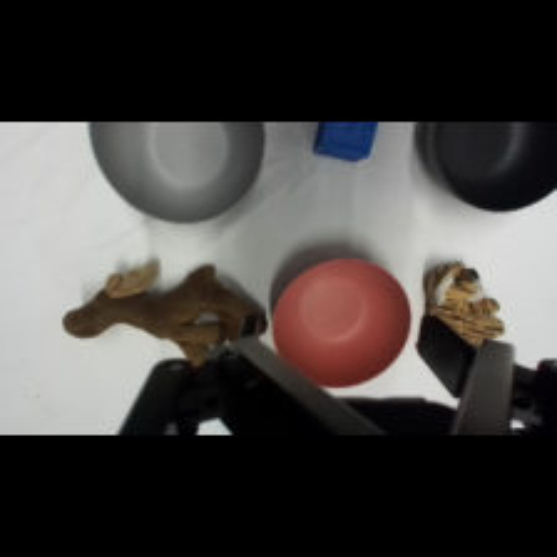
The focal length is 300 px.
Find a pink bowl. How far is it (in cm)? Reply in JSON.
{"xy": [344, 322], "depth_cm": 43.3}
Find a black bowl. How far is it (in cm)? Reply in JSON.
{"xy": [491, 165], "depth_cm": 38.9}
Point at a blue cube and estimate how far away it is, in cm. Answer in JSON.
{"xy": [351, 142], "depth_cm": 32.9}
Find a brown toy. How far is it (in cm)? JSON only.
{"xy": [175, 317], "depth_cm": 36.0}
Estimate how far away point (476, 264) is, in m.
0.428
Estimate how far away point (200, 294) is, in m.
0.373
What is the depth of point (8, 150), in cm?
35.1
